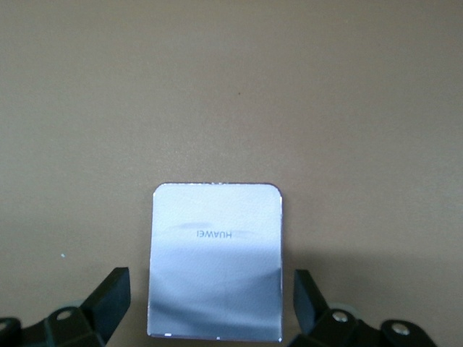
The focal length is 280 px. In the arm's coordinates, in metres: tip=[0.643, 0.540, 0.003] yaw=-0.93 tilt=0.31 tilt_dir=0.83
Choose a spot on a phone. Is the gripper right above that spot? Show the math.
Phone: at (215, 261)
Where the gripper would land: (214, 276)
Offset right in the image ~ 0.001 m
Offset up in the image ~ 0.009 m
Image right, in the arm's axes = (cos(yaw), sin(yaw)) = (cos(-0.93), sin(-0.93)) = (0.598, -0.802)
Image up, in the arm's axes = (-sin(yaw), cos(yaw)) = (0.802, 0.598)
Move = offset right * image right + offset up * image up = 0.001 * (0.598, -0.802) + 0.009 * (0.802, 0.598) = (0.008, 0.005) m
New position = tip + move = (0.643, 0.540) + (0.008, 0.005) = (0.651, 0.545) m
Distance to move = sqrt(0.008**2 + 0.005**2) = 0.009 m
Lined up (within 0.02 m)? 0.009 < 0.02, so yes
